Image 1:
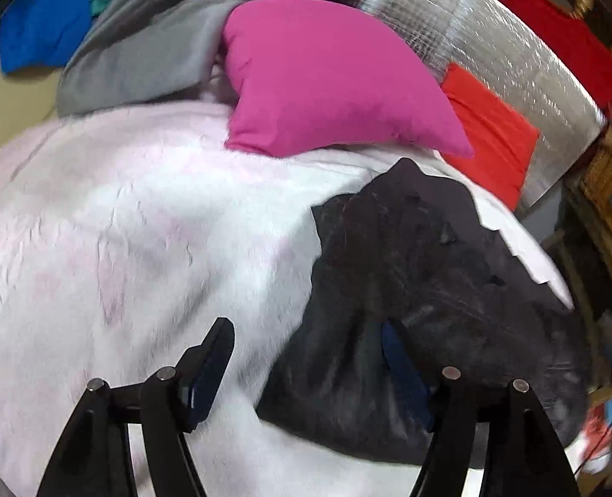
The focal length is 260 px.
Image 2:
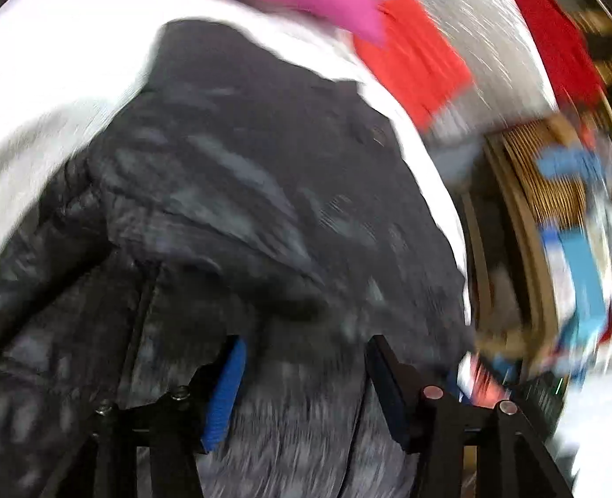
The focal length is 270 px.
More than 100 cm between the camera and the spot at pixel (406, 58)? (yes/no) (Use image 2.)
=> No.
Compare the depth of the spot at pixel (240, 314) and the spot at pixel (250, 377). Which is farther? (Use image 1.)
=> Farther: the spot at pixel (240, 314)
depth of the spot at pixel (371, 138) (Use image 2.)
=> Roughly 30.4 cm.
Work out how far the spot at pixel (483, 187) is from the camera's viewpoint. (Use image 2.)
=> Roughly 101.4 cm.
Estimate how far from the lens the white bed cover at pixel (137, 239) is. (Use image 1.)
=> Maybe 18.4 cm.
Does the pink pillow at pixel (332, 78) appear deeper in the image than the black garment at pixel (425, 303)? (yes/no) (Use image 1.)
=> Yes.
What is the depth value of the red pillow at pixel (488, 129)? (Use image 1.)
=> The depth is 58.6 cm.
